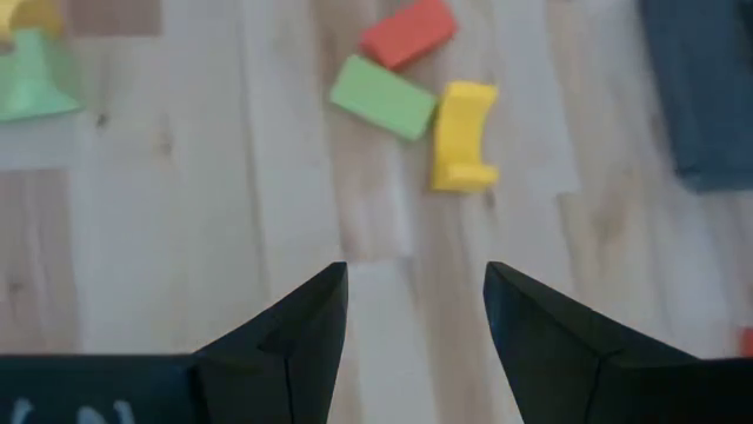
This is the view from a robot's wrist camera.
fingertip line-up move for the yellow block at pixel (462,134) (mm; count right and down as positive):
(39, -19)
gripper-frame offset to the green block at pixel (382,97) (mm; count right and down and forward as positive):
(-11, -41, 146)
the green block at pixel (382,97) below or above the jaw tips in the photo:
above
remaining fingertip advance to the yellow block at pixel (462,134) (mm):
144
